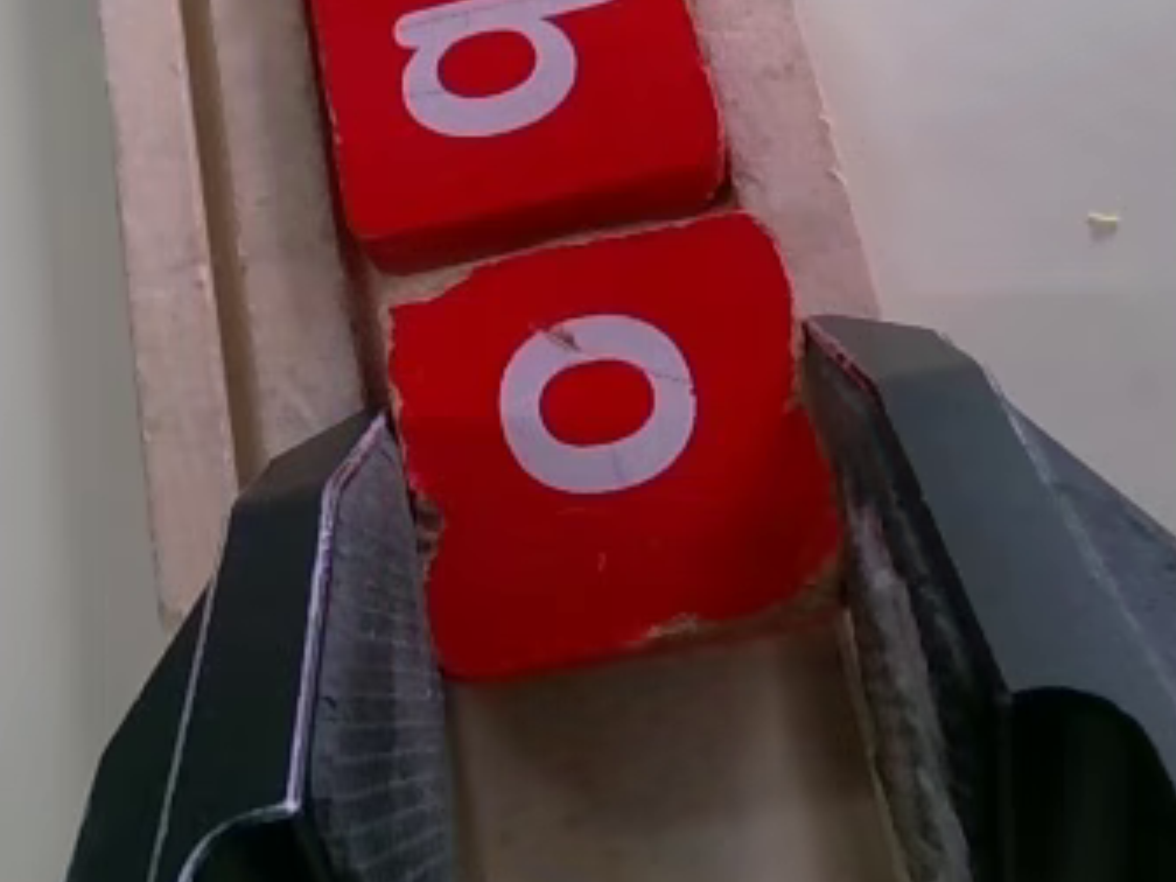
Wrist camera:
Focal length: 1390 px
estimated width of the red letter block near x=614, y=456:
27mm
